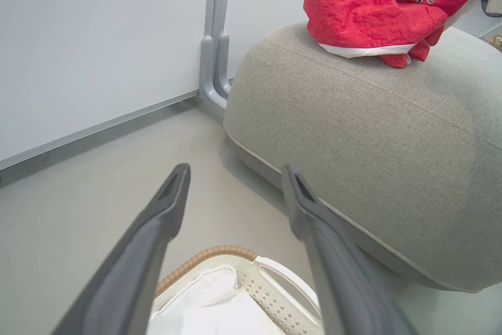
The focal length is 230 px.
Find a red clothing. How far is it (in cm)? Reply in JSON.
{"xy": [370, 21], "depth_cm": 31.4}
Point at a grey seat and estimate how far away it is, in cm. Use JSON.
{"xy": [374, 152], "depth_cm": 32.8}
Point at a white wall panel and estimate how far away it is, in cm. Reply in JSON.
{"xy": [46, 68], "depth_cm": 38.9}
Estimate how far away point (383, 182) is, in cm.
33.7
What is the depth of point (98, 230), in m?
0.430
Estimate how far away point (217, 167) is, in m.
0.598
